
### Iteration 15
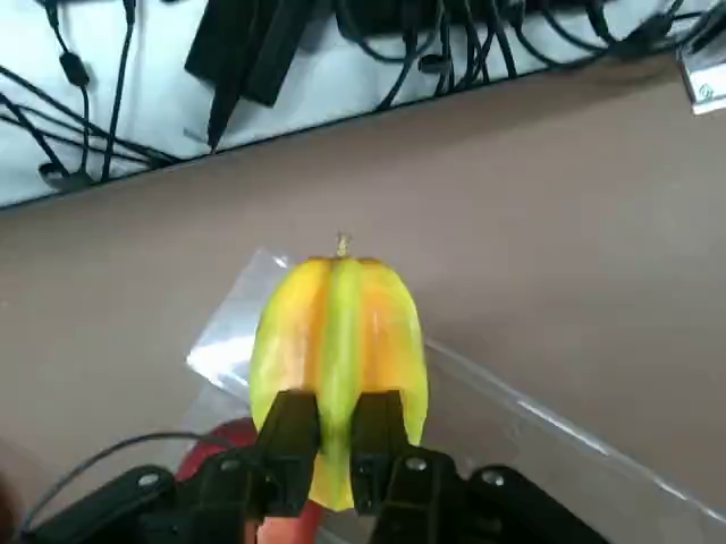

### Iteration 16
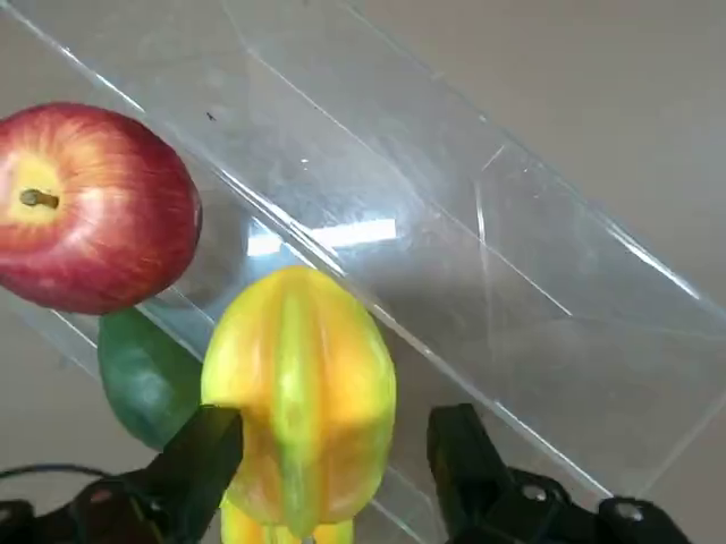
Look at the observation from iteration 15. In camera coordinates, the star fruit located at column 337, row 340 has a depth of 14.4cm.
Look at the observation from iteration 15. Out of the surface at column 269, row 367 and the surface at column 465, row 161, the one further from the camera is the surface at column 465, row 161.
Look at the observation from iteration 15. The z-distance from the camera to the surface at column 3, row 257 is 38.5cm.
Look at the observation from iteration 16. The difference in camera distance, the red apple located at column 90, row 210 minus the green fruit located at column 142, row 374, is -7.9cm.
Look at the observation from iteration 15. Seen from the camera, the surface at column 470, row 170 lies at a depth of 38.1cm.
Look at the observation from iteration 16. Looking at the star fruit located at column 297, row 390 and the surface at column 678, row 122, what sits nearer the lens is the star fruit located at column 297, row 390.
